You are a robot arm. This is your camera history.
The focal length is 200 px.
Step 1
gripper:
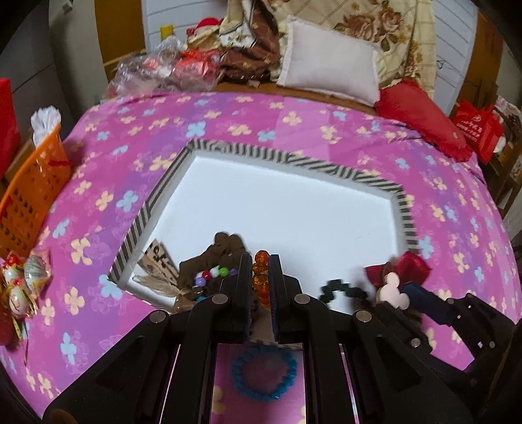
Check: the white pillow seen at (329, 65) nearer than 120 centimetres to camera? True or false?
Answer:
True.
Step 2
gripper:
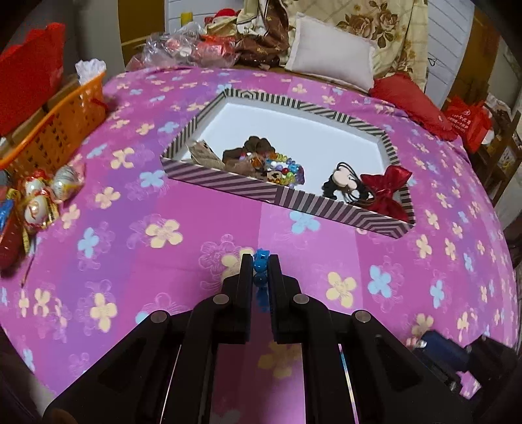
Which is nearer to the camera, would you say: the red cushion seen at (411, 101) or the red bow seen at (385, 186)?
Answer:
The red bow is closer.
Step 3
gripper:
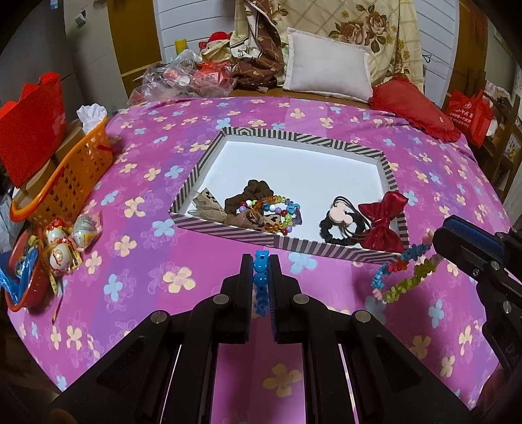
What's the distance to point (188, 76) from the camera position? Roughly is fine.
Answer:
Approximately 69 centimetres.
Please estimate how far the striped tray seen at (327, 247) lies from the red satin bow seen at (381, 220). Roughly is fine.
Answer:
The distance is about 11 centimetres.
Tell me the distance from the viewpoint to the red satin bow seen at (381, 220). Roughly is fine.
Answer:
It's roughly 25 centimetres from the lens.
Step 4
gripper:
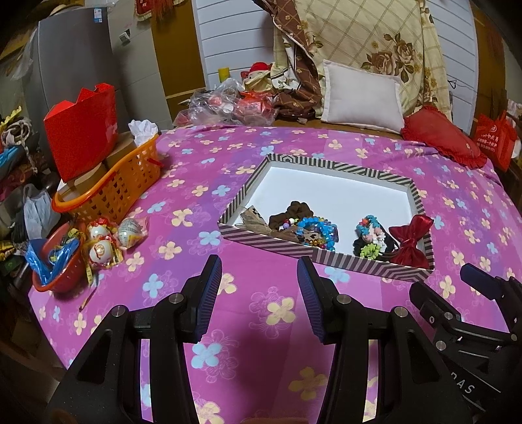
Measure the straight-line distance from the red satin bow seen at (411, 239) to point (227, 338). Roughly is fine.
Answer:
I'd say 30 centimetres.
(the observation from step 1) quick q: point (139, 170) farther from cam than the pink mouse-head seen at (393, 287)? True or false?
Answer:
True.
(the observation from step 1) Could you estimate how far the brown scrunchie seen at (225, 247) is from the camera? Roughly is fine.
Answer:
20 centimetres, roughly.
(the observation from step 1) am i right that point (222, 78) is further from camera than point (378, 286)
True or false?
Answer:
True.
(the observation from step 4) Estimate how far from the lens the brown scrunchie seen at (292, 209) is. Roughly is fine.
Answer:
Around 32 centimetres.
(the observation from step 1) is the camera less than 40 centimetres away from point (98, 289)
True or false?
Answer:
True.
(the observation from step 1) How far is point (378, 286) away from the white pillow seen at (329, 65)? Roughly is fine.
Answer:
Straight line: 74 centimetres.
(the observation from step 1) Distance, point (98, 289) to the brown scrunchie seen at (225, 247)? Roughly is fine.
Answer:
About 18 centimetres.
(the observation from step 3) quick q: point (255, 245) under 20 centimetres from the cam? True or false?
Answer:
False.
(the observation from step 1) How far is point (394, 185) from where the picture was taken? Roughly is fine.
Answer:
Close to 25 centimetres.
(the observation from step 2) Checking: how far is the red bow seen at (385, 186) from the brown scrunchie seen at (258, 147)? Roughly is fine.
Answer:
Somewhere around 19 centimetres.
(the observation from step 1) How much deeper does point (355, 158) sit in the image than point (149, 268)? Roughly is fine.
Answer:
Roughly 15 centimetres farther from the camera.
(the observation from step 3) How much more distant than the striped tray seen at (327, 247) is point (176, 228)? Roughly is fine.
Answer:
That's about 6 centimetres.
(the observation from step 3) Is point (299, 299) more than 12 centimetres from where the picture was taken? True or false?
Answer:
False.
